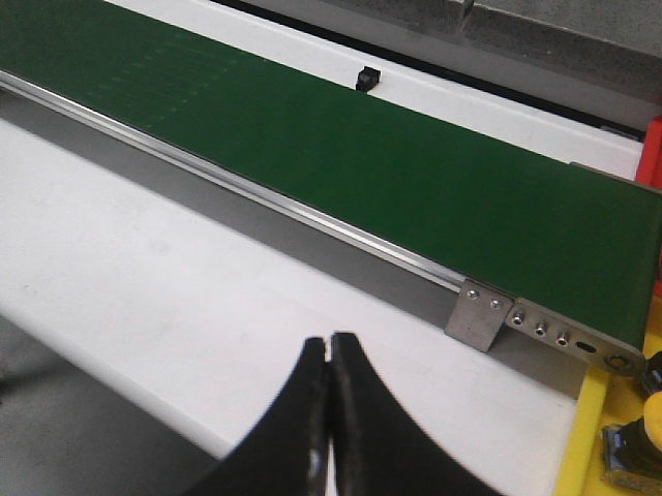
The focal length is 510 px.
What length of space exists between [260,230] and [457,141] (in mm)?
186

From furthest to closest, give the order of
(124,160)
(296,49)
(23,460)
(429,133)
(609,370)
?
(23,460) → (296,49) → (124,160) → (429,133) → (609,370)

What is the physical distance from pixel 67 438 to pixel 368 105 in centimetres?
100.9

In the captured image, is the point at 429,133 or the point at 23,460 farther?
the point at 23,460

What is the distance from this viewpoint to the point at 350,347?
0.10 m

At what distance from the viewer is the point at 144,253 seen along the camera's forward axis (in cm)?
42.9

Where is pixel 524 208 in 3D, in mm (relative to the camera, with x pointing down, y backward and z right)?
(-21, -379, 146)

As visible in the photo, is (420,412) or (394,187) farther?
(394,187)

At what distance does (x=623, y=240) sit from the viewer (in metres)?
0.36

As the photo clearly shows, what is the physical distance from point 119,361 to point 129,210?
0.494 feet

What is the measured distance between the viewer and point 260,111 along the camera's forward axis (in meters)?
0.45

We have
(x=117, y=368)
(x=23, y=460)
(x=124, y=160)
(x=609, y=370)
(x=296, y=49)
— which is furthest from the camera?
(x=23, y=460)

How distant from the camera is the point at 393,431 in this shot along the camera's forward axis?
7.5 centimetres

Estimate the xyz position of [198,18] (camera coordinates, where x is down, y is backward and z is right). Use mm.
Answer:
(-296, -696, -176)

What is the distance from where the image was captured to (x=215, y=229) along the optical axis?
44.9 centimetres

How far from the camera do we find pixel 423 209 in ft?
1.23

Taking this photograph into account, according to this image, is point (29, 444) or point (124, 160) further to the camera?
point (29, 444)

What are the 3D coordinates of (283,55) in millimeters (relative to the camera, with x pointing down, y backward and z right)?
(-227, -641, -55)

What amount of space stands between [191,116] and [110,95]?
0.08 metres

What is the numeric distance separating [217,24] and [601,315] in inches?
23.19

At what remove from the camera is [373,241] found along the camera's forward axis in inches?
14.14

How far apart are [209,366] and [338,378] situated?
294 millimetres

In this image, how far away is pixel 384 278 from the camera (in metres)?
0.42
